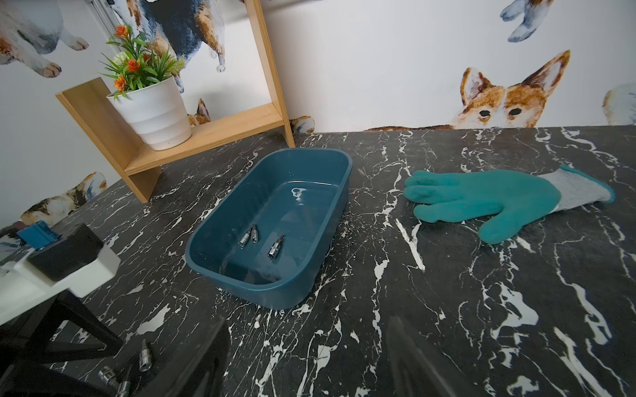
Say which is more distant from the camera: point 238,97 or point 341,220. point 238,97
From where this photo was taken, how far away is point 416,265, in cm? 26.3 cm
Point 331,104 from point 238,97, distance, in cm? 28.7 cm
